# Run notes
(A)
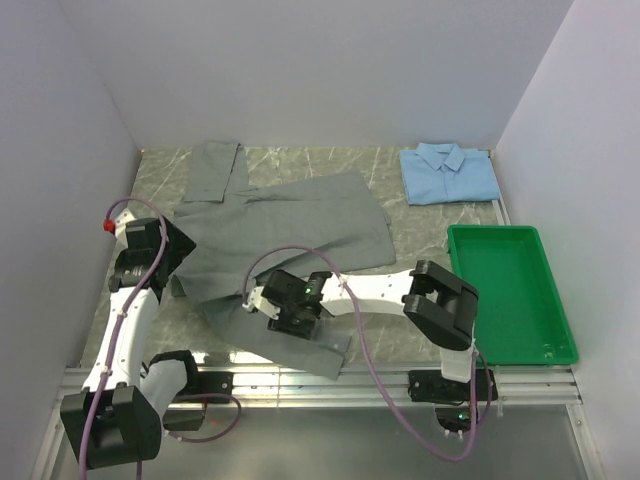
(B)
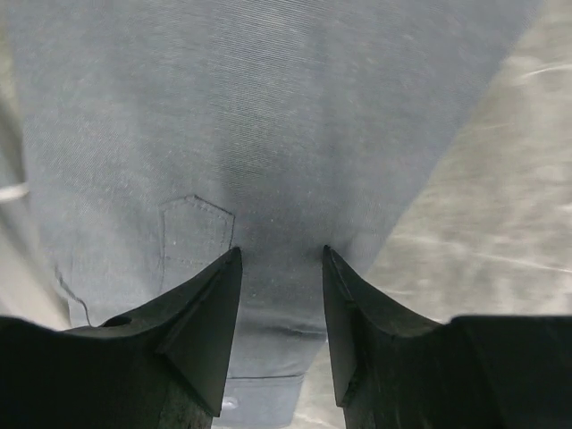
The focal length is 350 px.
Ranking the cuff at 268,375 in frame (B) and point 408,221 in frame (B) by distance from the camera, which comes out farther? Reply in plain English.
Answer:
Of the cuff at 268,375 in frame (B) and point 408,221 in frame (B), the one farther from the camera is the cuff at 268,375 in frame (B).
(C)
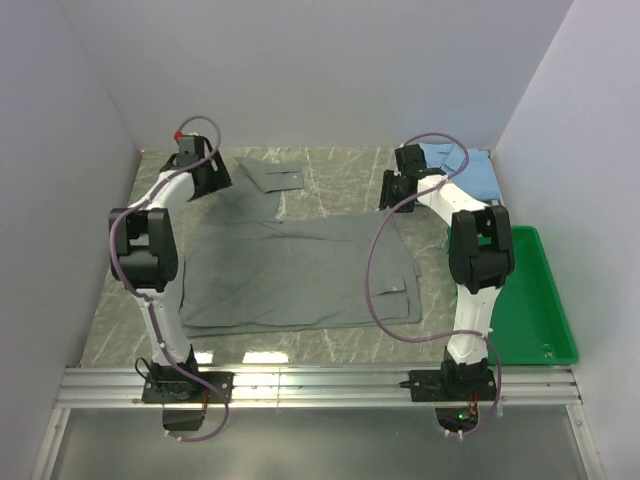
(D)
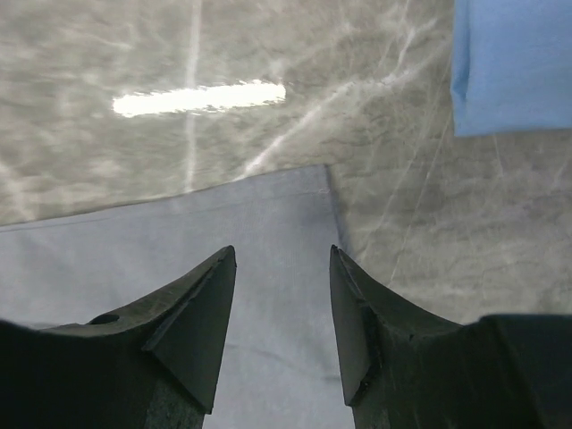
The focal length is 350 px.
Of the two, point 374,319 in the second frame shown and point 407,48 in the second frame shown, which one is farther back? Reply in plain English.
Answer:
Between point 407,48 in the second frame shown and point 374,319 in the second frame shown, the one that lies farther from the camera is point 407,48 in the second frame shown.
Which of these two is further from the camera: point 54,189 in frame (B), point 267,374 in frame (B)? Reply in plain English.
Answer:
Measured from the camera, the farther of point 54,189 in frame (B) and point 267,374 in frame (B) is point 267,374 in frame (B).
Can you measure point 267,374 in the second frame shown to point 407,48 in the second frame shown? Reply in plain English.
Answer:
Measured in 3D, the distance from point 267,374 in the second frame shown to point 407,48 in the second frame shown is 6.6 inches.
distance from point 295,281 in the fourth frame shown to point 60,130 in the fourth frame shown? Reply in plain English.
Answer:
distance from point 295,281 in the fourth frame shown to point 60,130 in the fourth frame shown is roughly 6.2 inches
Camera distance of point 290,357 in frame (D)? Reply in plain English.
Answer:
Point 290,357 in frame (D) appears at a camera distance of 8.6 inches.
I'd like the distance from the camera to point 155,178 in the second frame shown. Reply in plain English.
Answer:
Point 155,178 in the second frame shown appears at a camera distance of 5.2 inches.
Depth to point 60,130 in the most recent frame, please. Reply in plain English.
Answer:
The distance from the camera to point 60,130 in the most recent frame is 7.7 inches.
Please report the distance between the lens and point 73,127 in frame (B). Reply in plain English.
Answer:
The z-distance from the camera to point 73,127 in frame (B) is 4.8 inches.
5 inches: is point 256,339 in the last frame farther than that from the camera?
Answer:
yes
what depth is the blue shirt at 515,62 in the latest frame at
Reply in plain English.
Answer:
The distance between the lens and the blue shirt at 515,62 in the latest frame is 5.0 inches.
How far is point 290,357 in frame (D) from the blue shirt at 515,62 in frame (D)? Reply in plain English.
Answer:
Going straight from point 290,357 in frame (D) to the blue shirt at 515,62 in frame (D) covers 7.5 inches.
